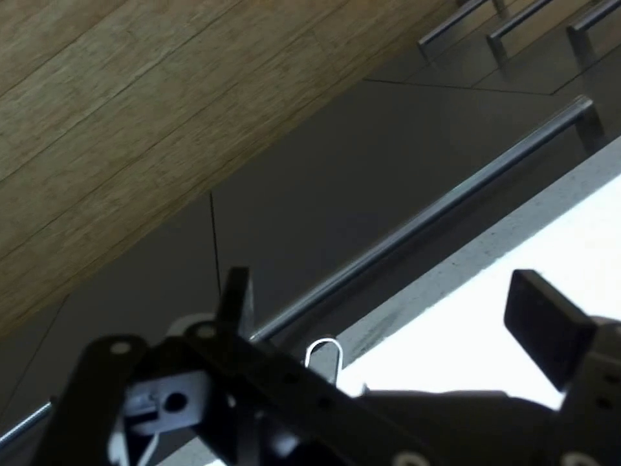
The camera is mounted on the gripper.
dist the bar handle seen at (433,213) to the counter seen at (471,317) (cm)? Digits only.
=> 9.0
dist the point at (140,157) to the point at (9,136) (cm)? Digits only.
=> 27.3
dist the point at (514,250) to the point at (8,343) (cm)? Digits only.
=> 112.5
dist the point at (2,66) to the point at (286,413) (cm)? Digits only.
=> 114.8
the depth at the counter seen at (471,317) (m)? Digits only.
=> 0.333
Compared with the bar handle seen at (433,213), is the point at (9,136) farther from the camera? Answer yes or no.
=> Yes.
